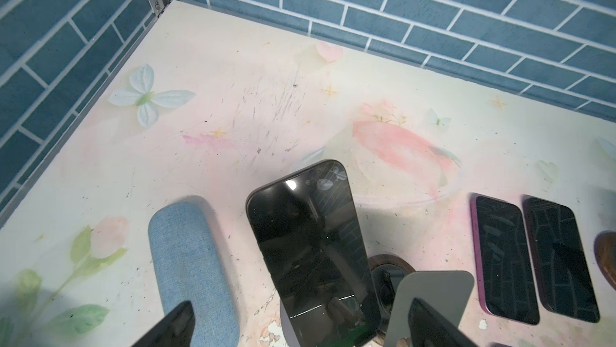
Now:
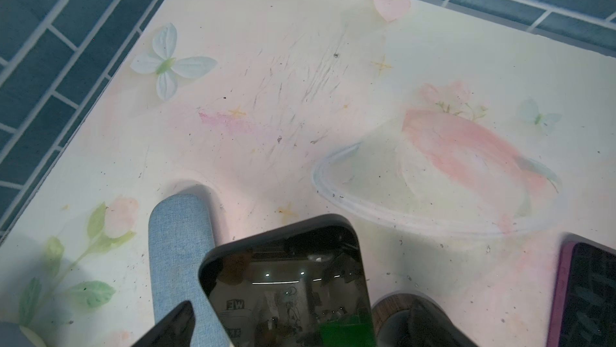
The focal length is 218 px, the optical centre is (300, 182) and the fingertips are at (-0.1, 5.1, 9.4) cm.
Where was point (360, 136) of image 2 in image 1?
[323, 142]
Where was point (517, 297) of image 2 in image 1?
[451, 242]
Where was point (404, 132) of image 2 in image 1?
[355, 137]
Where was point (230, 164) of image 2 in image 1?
[218, 175]
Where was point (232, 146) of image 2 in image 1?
[217, 160]
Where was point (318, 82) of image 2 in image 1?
[284, 105]
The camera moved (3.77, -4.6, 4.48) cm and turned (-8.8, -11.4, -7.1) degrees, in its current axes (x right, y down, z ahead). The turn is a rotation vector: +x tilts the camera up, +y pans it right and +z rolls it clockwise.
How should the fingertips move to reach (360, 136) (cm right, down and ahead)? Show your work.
Match in image 1: (323, 142)
Lens distortion: small
Without the rotation = (323, 142) rotated by (8.8, 11.4, 7.1) degrees = (378, 110)
Shift in y = 110 − 136 = -26 px
Pixels from centre = 110 − 182 = -72 px
Depth = (focal length × move down − pixels from centre × move ahead) / shift = (218 × (-4.6) − (-72) × 4.48) / (-26) = (-1002.8 − (-322.56)) / (-26) = -680.24 / (-26) = 26.2 cm
Right of the camera ≈ 7.3 cm
Down from the camera ≈ -5.2 cm
Offset = (right, down, depth) − fingertips = (7.3, -5.2, 26.2) − (-0.1, 5.1, 9.4) = (7.4, -10.3, 16.8) cm
Between the fingers? no
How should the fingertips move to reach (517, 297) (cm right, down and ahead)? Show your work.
Match in image 1: (451, 242)
Lens distortion: small
Without the rotation = (451, 242) rotated by (8.8, 11.4, 7.1) degrees = (510, 238)
Shift in y = 238 − 297 = -59 px
Pixels from centre = 238 − 182 = 56 px
Depth = (focal length × move down − pixels from centre × move ahead) / shift = (218 × (-4.6) − 56 × 4.48) / (-59) = (-1002.8 − 250.88) / (-59) = -1253.68 / (-59) = 21.2 cm
Right of the camera ≈ 21.3 cm
Down from the camera ≈ 10.4 cm
Offset = (right, down, depth) − fingertips = (21.3, 10.4, 21.2) − (-0.1, 5.1, 9.4) = (21.4, 5.3, 11.8) cm
Between the fingers? no
